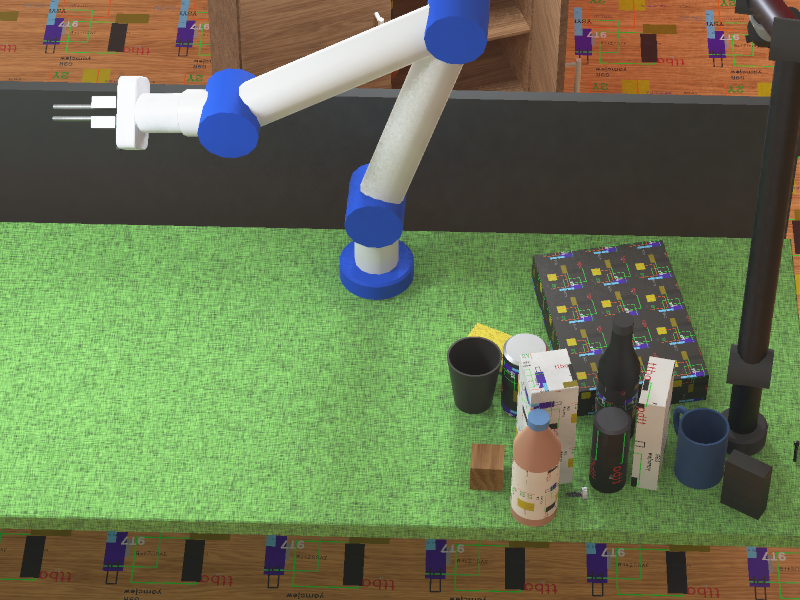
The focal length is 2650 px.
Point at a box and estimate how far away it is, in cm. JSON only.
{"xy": [746, 484], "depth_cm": 372.5}
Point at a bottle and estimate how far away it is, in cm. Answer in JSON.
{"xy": [535, 472], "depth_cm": 366.9}
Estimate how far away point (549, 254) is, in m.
4.057
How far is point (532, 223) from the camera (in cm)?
430.2
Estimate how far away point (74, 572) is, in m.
4.668
